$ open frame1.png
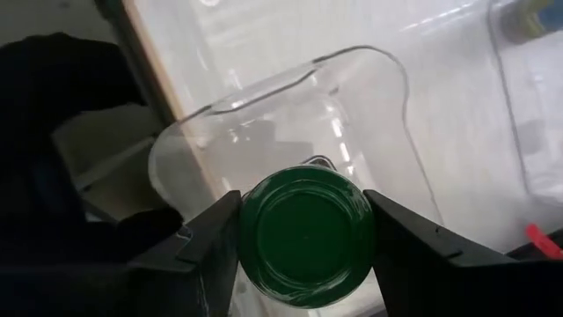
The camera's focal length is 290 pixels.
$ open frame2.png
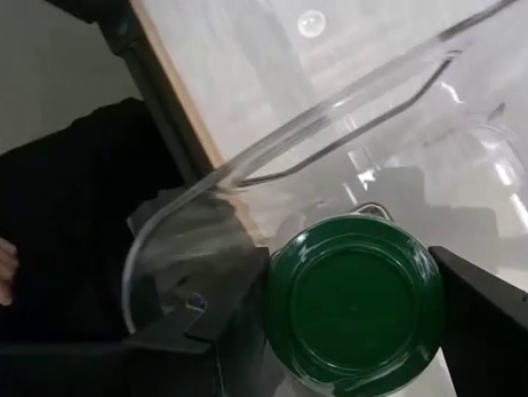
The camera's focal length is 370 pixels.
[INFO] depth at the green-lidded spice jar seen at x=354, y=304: 0.087 metres
